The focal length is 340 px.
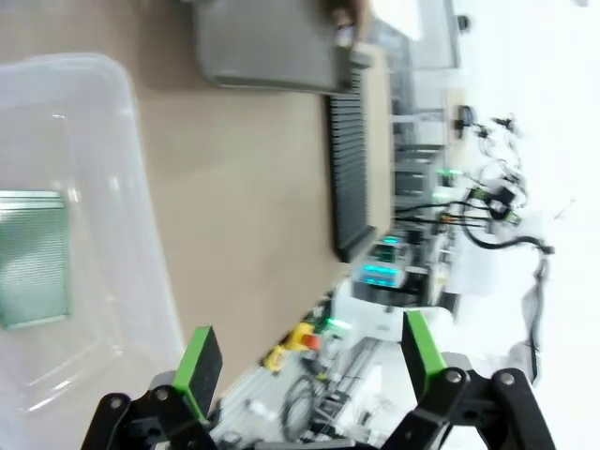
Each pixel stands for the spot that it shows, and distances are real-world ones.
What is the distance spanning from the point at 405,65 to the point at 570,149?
7.465 feet

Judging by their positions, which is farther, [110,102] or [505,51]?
[505,51]

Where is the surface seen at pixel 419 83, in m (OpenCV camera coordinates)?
(1.440, -1.761, 3.671)

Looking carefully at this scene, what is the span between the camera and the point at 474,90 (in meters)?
3.465

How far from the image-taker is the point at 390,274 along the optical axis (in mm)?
2880

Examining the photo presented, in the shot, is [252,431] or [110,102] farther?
[252,431]

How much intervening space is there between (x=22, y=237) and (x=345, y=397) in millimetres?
1230

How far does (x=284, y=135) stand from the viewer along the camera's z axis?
0.580 meters

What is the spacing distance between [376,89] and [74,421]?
0.995 meters

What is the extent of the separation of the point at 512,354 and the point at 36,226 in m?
1.108

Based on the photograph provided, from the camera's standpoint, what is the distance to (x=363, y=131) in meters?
0.813

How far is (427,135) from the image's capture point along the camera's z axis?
3.657 meters

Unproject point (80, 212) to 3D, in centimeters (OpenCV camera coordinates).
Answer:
(-22.7, -1.8, 29.9)

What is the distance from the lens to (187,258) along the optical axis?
434 mm

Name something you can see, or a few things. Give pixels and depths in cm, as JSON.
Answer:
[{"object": "box", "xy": [142, 187], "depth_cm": 25.7}]

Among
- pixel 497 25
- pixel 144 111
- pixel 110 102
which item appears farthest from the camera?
pixel 497 25

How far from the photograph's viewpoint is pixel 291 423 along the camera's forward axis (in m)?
0.987

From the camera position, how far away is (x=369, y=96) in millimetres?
860
